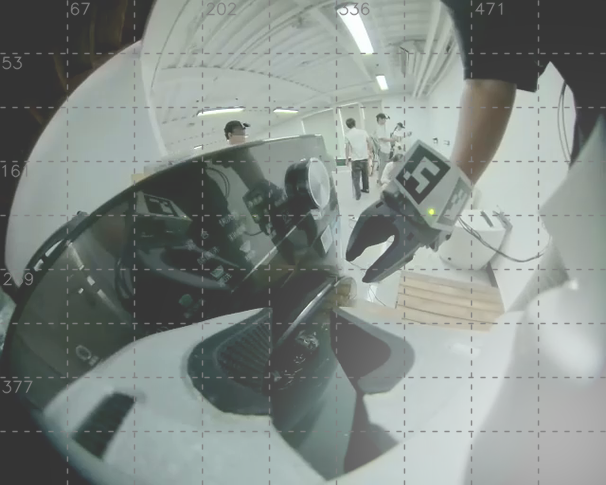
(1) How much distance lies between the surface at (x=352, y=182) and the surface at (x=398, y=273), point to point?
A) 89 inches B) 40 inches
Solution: A
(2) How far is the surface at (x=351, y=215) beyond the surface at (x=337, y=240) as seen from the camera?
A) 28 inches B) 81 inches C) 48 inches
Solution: B
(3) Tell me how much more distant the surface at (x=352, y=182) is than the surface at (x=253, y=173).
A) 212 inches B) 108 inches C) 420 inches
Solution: B
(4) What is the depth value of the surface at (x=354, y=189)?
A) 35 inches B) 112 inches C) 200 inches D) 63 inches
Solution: B
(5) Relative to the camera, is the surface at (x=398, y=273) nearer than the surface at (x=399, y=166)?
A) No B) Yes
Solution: A
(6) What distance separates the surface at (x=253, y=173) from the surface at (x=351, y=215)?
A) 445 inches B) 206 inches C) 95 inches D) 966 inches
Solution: C
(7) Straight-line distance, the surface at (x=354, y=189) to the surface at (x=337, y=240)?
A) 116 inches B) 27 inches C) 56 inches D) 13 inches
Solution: A
